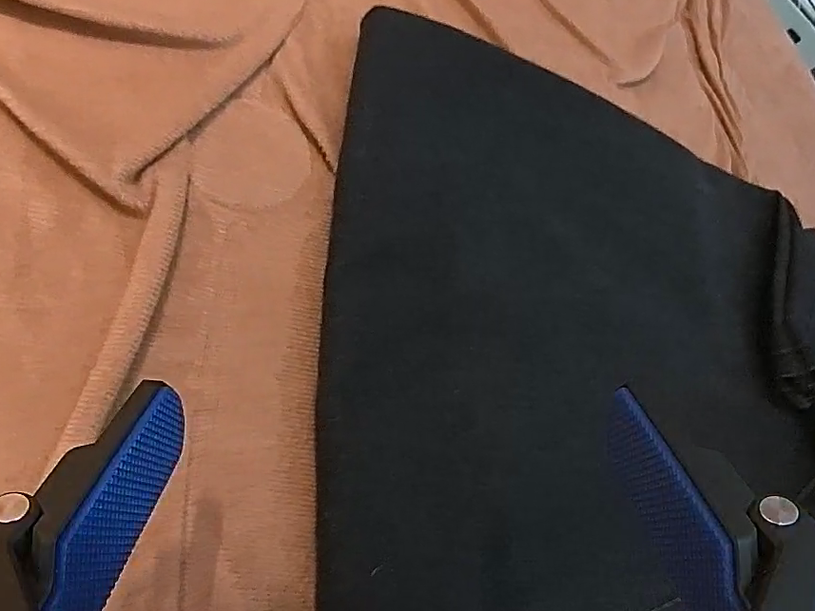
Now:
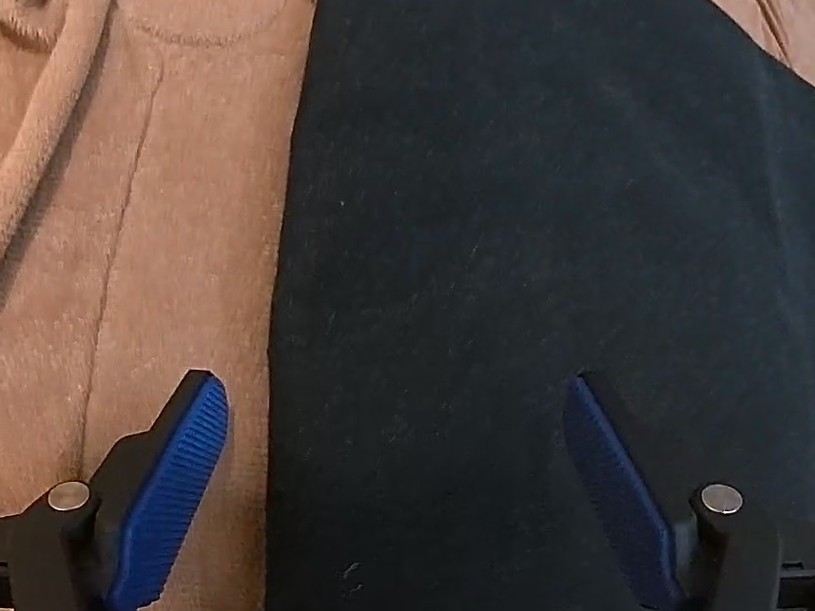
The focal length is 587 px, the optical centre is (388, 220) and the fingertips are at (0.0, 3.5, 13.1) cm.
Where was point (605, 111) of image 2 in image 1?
[557, 243]
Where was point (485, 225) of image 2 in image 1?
[464, 336]
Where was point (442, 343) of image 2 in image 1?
[433, 422]
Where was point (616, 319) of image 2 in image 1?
[567, 399]
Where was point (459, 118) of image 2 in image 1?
[445, 256]
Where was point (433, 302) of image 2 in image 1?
[431, 391]
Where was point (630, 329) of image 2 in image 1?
[575, 410]
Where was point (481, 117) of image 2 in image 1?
[461, 254]
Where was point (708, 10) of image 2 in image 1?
[652, 138]
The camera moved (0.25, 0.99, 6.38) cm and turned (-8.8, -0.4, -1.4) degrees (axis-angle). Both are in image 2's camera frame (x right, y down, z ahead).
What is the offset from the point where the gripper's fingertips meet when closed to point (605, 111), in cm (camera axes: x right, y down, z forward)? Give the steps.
Same point in image 1: (557, 243)
Lens distortion: too large to triangulate
Depth by eye ≈ 18.3 cm
Right of the camera ≈ 7.2 cm
Down from the camera ≈ -3.6 cm
From the fingertips = (right, down, depth) − fingertips = (7.2, -3.6, 18.3) − (0.0, 3.5, 13.1) = (7.2, -7.1, 5.2) cm
Is that point where the fingertips would close? no
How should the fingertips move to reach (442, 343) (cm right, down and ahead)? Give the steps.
Same point in image 1: (433, 422)
Lens distortion: too large to triangulate
Depth by eye ≈ 13.6 cm
Right of the camera = (x − centre x) × depth ÷ focal length = (442 − 388) × 13.6 ÷ 587 = 1.3 cm
Down from the camera = (y − centre y) × depth ÷ focal length = (343 − 220) × 13.6 ÷ 587 = 2.8 cm
From the fingertips = (right, down, depth) − fingertips = (1.3, 2.8, 13.6) − (0.0, 3.5, 13.1) = (1.3, -0.7, 0.5) cm
Is that point where the fingertips would close? maybe
